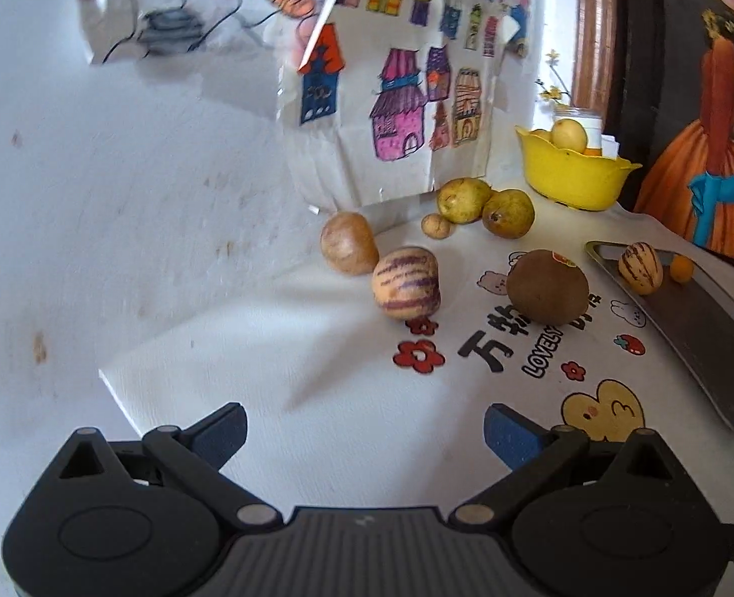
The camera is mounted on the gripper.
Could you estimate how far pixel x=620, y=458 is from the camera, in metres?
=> 0.065 metres
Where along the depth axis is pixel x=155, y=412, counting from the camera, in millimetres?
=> 169 millimetres
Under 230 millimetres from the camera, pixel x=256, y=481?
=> Yes
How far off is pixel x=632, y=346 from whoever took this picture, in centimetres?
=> 23.7 centimetres
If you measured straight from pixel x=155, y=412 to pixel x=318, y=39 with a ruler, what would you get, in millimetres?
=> 265 millimetres
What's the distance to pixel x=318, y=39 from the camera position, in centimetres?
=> 22.1 centimetres
